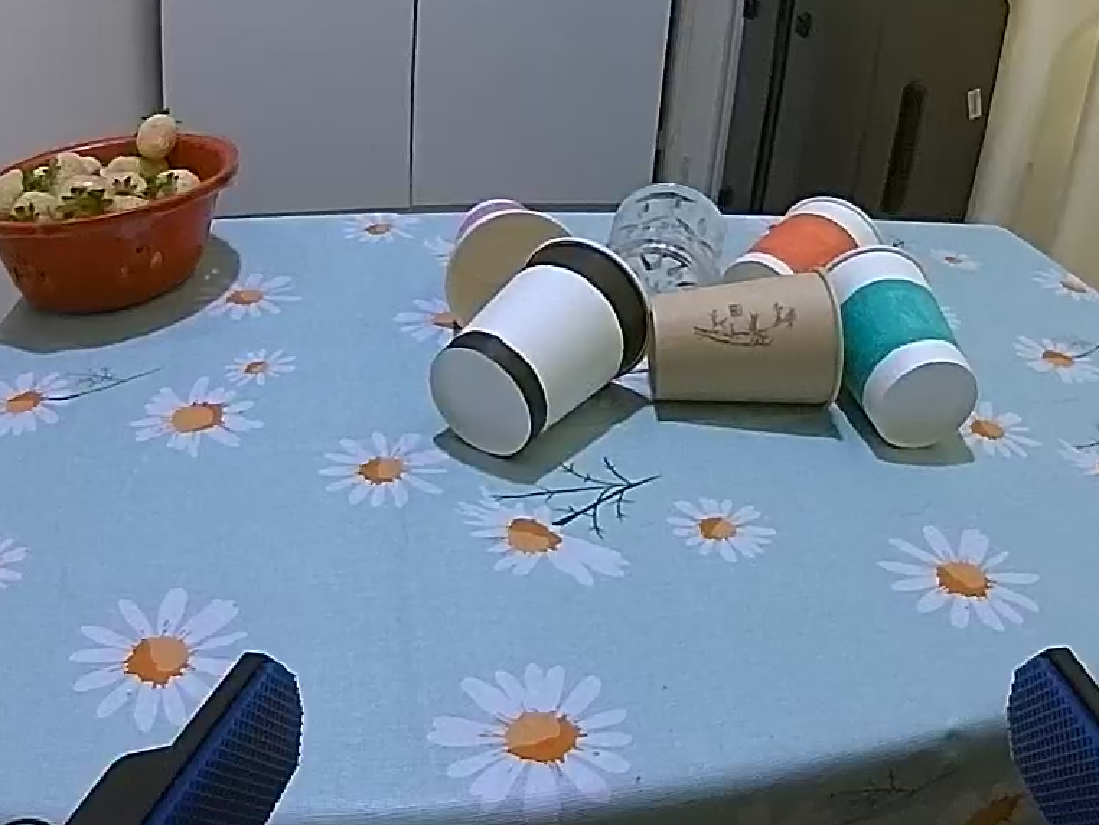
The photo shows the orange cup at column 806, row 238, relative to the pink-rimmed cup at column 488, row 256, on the right.
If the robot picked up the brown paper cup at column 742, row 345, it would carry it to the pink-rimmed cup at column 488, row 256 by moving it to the left in the frame.
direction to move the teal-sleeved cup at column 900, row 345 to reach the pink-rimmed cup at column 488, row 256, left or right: left
